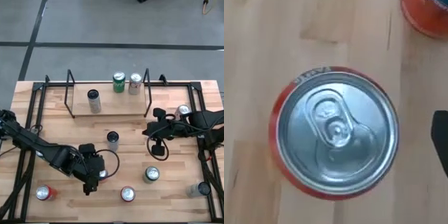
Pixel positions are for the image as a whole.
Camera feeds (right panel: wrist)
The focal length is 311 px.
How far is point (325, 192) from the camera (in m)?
0.134
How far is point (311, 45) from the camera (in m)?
0.271
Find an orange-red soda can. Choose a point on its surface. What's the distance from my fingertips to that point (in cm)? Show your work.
Where the fingertips would meet: at (328, 123), depth: about 11.0 cm
Orange-red soda can: at (332, 132), depth: about 13.8 cm
Ahead = object depth - fingertip depth = 13.8 - 11.0 = 2.8 cm
Right of the fingertips: about 0.5 cm
Down from the fingertips: about 0.9 cm
Distance = sqrt(ahead^2 + right^2 + down^2) = sqrt(2.8^2 + 0.5^2 + 0.9^2) = 3.0 cm
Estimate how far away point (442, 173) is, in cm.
24.9
